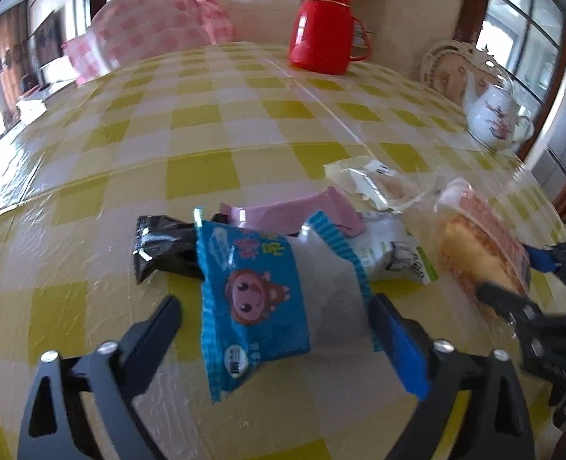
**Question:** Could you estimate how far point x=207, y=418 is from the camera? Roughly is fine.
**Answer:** Approx. 83 mm.

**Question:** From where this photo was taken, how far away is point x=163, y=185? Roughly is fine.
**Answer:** Approx. 170 mm.

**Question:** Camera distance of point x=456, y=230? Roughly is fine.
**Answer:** Approx. 143 mm.

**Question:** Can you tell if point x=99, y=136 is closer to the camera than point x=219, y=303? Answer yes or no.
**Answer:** No.

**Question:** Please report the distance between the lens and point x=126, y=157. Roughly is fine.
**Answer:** Approx. 187 mm.

